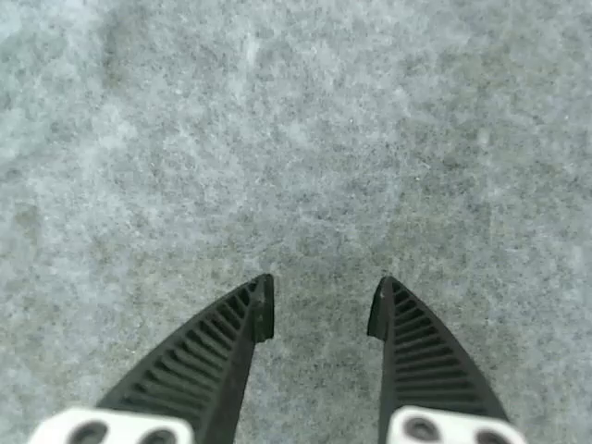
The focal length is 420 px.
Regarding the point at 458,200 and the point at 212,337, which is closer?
the point at 212,337

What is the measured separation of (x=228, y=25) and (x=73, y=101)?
5.8cm

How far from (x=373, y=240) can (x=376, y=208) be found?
0.011 meters

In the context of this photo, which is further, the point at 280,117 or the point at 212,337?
the point at 280,117

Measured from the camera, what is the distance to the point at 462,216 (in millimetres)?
138

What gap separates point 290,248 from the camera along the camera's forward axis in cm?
13.7

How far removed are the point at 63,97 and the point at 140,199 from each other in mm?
44

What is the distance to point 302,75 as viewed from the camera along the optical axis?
0.469ft

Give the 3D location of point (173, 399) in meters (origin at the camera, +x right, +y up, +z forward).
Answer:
(-0.022, -0.035, 0.081)

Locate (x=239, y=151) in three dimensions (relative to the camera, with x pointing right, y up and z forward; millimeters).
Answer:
(-17, 22, 141)

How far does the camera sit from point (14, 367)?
0.435ft

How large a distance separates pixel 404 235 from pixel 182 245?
0.238 feet

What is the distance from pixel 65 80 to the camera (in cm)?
14.3

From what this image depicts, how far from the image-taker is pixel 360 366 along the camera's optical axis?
13.3 centimetres

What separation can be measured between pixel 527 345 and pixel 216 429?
4.11 inches

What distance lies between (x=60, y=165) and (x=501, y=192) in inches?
5.72

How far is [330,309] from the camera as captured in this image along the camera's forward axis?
0.443 ft

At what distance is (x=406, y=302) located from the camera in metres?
0.111

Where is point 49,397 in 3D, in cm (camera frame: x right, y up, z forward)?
(-7.6, -5.7, 13.2)

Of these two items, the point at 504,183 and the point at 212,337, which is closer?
the point at 212,337

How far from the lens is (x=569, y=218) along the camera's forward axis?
0.448 ft
